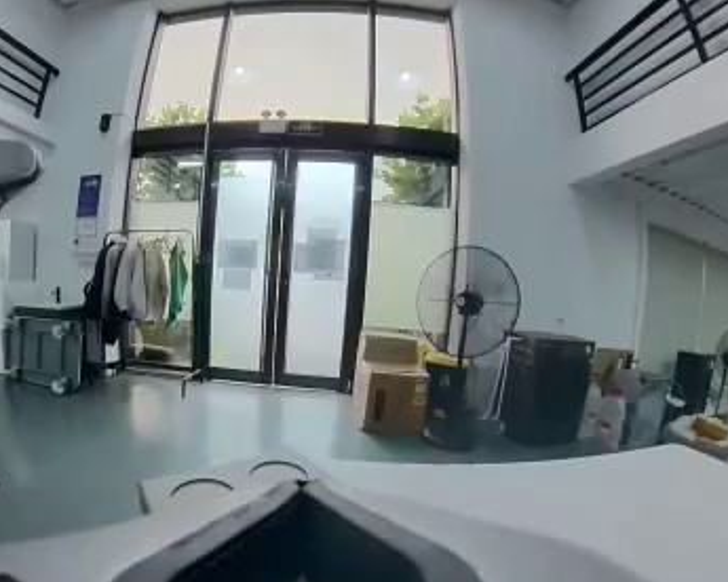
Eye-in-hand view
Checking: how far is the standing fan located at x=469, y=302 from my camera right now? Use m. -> roughly 2.36 m
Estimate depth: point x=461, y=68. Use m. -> roughly 3.23 m
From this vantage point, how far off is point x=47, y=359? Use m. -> roughly 2.13 m
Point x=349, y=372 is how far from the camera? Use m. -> roughly 3.30 m
